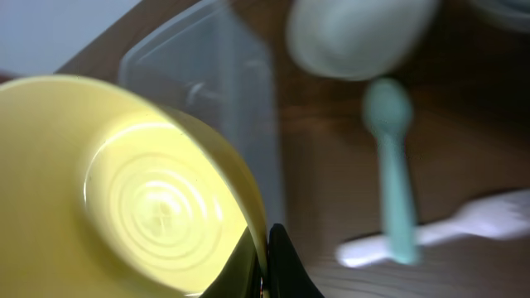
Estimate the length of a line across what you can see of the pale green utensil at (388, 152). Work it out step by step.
Physical span ≈ 16.0 cm
Opposite edges: (386, 78), (393, 259)
Apparent span = sqrt((393 - 386)^2 + (259 - 78)^2) = 181 px
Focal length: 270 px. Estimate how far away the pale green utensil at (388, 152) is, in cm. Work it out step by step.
Depth = focal length * physical span / apparent span = 270 * 16.0 / 181 = 23.9 cm
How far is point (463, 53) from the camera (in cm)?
21.8
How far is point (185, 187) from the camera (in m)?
0.123
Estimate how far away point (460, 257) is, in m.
0.203
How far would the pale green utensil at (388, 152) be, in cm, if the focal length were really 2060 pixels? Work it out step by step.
Depth = focal length * physical span / apparent span = 2060 * 16.0 / 181 = 182.1 cm
